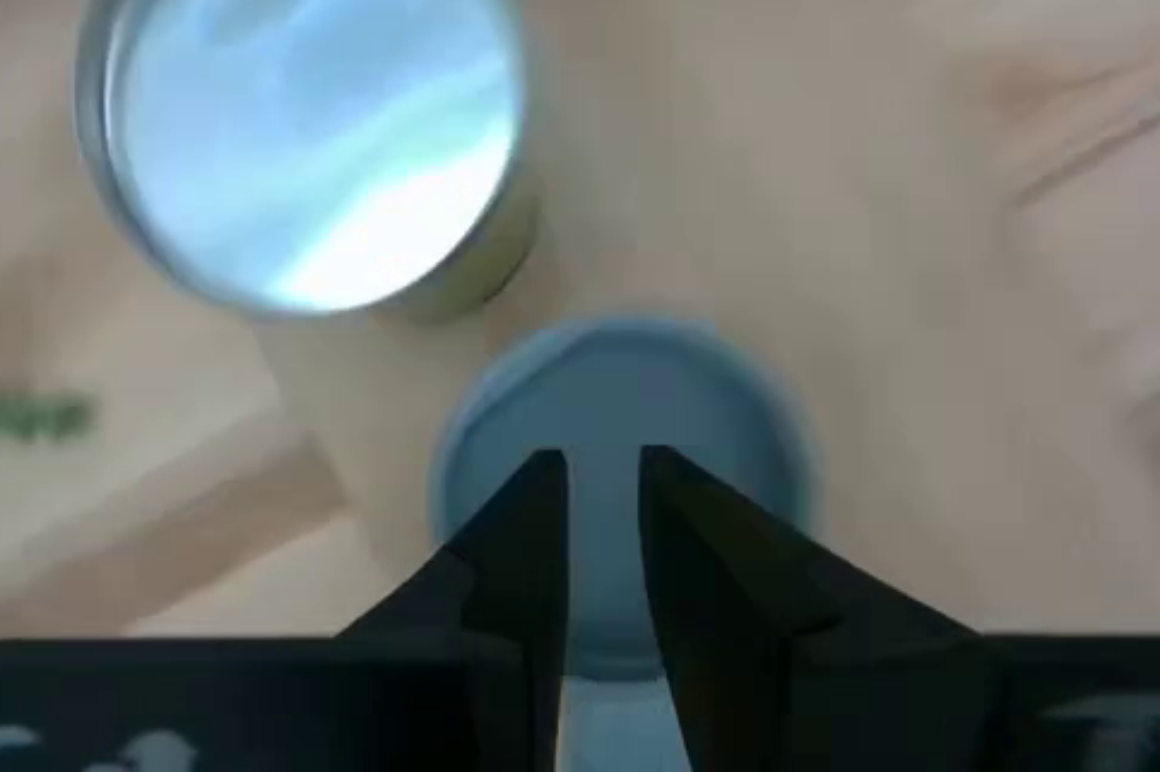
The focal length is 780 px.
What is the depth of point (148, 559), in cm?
26.0
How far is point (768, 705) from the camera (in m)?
0.062
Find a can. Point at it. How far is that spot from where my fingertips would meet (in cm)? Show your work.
Where the fingertips would meet: pixel (602, 483), depth ≈ 11.0 cm
Can: pixel (299, 90), depth ≈ 11.5 cm
Ahead = object depth - fingertip depth = 11.5 - 11.0 = 0.5 cm
Right of the fingertips ≈ -4.4 cm
Down from the fingertips ≈ -5.7 cm
Distance = sqrt(ahead^2 + right^2 + down^2) = sqrt(0.5^2 + (-4.4)^2 + (-5.7)^2) = 7.2 cm
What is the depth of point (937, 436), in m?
0.210
